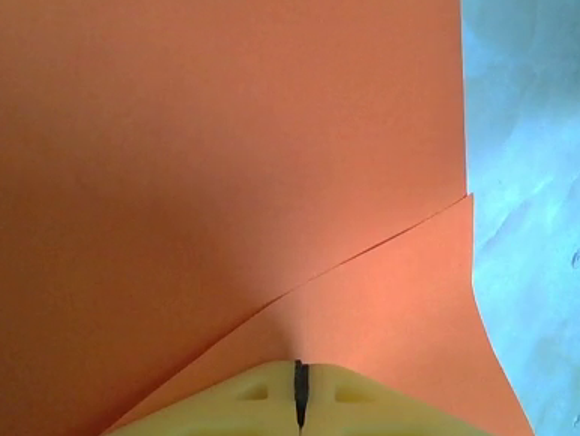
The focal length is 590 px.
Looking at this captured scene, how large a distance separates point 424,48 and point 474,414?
9.2 centimetres

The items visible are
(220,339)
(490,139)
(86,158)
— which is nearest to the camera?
(86,158)

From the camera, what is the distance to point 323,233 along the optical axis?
94mm

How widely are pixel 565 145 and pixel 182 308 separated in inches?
4.30

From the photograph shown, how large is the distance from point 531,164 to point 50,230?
0.108 m

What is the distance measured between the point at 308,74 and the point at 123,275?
37 mm

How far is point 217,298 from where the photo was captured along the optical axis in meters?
0.083

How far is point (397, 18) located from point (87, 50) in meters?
0.051

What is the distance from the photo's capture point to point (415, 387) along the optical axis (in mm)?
124

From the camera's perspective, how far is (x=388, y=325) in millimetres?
111

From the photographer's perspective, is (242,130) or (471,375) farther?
(471,375)

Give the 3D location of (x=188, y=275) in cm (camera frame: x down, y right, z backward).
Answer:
(0.8, -1.3, -7.9)

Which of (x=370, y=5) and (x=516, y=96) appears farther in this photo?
(x=516, y=96)

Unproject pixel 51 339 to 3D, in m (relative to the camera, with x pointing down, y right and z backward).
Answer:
(0.014, -0.027, -0.069)

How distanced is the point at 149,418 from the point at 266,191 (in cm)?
3.3

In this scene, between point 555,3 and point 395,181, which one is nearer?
point 395,181

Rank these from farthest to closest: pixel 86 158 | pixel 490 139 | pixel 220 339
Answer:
pixel 490 139, pixel 220 339, pixel 86 158

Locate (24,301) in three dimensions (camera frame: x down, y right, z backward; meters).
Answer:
(0.009, -0.029, -0.066)

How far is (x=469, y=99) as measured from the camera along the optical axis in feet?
0.365

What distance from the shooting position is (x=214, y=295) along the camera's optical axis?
0.083 metres

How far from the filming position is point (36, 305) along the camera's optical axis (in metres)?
0.067

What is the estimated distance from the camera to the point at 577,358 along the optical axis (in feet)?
0.621

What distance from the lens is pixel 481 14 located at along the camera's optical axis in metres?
0.107
